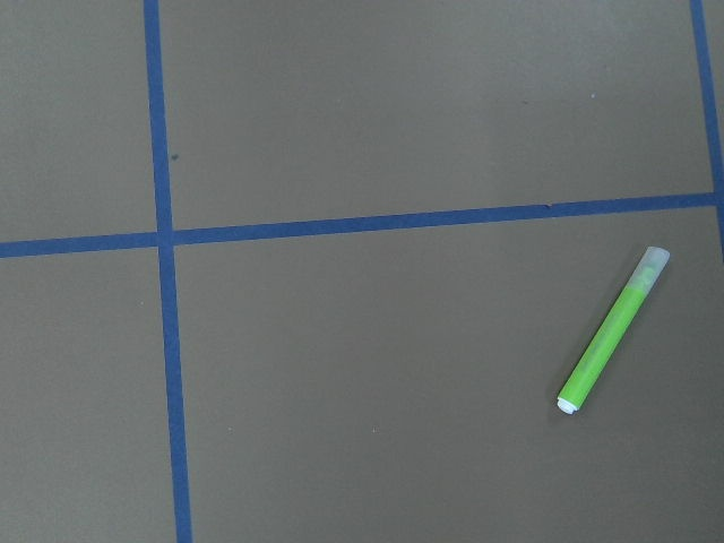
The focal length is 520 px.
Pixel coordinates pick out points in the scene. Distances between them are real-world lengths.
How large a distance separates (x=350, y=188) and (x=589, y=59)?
20.5 centimetres

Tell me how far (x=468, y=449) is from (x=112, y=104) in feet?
1.124

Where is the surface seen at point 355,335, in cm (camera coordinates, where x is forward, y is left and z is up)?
(36.3, 0.4, -4.3)

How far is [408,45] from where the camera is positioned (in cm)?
37.9

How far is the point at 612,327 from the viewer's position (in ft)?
1.198

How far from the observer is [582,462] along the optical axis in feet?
1.213

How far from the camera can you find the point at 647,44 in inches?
15.51

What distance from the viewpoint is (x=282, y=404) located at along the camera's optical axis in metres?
0.357

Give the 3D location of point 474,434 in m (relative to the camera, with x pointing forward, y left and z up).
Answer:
(0.365, -0.078, -0.112)

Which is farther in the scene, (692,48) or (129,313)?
(692,48)

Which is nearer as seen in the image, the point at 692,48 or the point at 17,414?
the point at 17,414

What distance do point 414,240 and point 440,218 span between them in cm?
2.4

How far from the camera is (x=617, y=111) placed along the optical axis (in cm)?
38.9

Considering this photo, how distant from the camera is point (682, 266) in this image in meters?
0.385

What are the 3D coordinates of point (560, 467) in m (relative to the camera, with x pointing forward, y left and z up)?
(0.368, -0.139, -0.136)

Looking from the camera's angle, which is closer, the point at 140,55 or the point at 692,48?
the point at 140,55

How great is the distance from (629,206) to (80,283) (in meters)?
0.390

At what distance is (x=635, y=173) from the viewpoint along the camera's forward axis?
387 millimetres

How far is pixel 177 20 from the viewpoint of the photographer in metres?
0.368

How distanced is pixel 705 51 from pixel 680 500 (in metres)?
0.334

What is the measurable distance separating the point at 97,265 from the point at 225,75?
0.157 m
